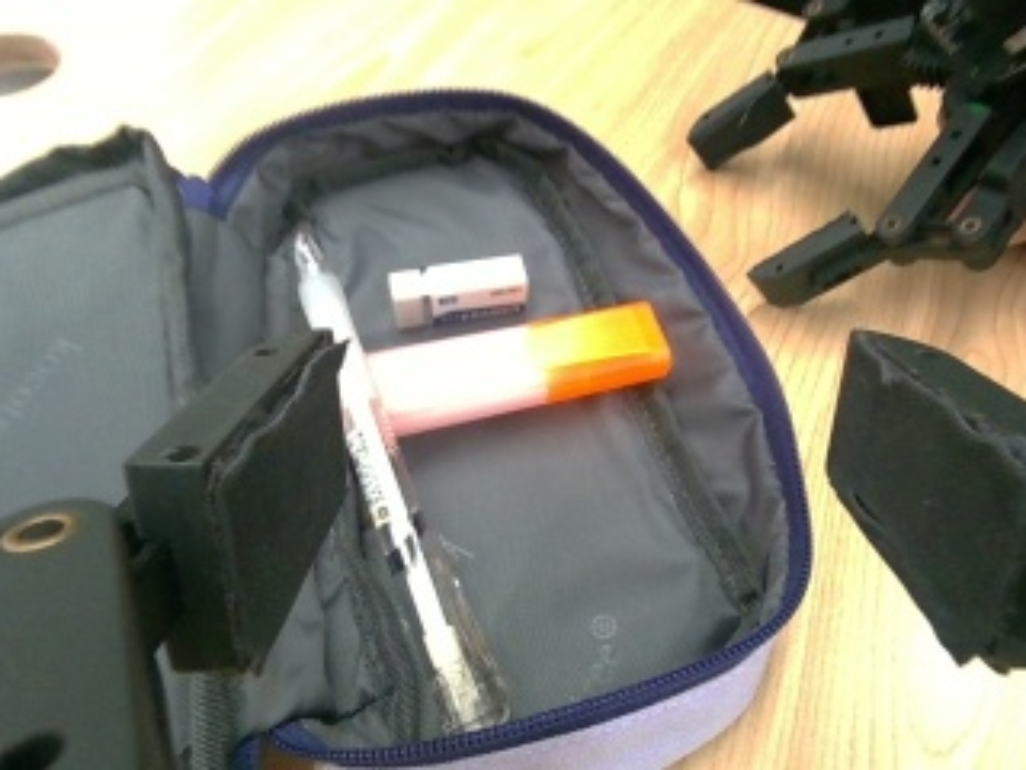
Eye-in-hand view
### Actual length of the small white rectangular eraser at <453, 293>, please.
0.043 m

### With the gripper opened to 0.03 m, will the small white rectangular eraser at <453, 293> fit between the fingers? (Y/N)
Y

### how long the orange-capped marker at <453, 380> in real life
0.083 m

